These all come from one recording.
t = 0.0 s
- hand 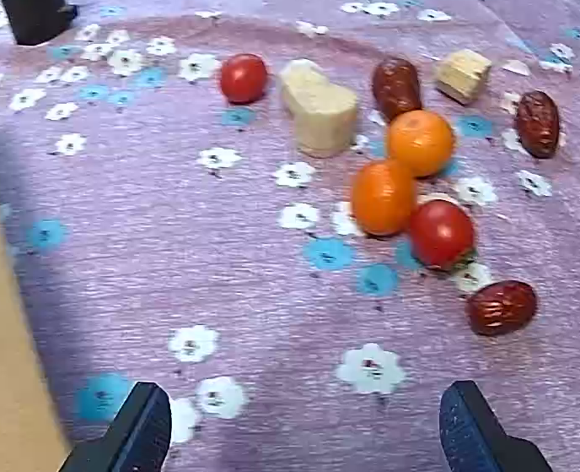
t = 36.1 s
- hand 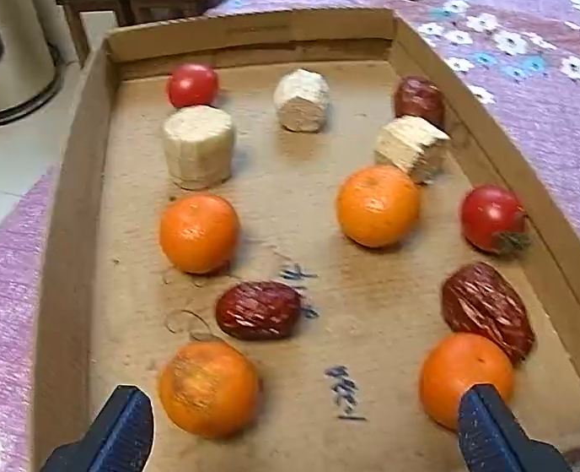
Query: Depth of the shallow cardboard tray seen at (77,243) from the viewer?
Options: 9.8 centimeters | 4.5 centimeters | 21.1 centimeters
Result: 21.1 centimeters
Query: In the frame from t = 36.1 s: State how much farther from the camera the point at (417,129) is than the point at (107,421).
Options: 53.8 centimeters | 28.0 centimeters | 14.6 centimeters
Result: 14.6 centimeters
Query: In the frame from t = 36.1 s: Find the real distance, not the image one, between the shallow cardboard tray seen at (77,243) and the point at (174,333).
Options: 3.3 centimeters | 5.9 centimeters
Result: 5.9 centimeters
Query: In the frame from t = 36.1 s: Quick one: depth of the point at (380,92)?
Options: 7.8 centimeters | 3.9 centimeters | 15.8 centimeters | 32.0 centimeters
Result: 32.0 centimeters
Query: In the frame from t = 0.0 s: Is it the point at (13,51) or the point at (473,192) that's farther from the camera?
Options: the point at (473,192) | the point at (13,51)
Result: the point at (13,51)
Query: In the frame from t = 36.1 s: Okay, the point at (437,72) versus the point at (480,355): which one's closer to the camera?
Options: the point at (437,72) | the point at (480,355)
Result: the point at (480,355)
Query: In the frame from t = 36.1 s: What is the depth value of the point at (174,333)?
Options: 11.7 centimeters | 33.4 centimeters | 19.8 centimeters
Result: 19.8 centimeters
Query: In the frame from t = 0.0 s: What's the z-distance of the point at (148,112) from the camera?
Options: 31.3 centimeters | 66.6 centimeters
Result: 31.3 centimeters
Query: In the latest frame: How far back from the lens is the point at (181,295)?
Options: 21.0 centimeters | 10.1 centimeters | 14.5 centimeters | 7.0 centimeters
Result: 21.0 centimeters
